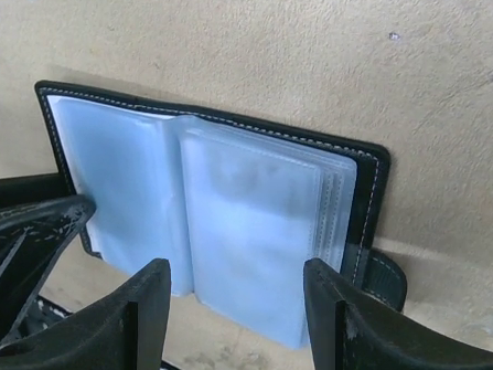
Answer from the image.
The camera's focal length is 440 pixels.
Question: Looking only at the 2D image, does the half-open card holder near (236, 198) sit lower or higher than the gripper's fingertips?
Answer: higher

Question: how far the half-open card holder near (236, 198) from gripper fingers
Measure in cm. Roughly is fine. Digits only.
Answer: 3

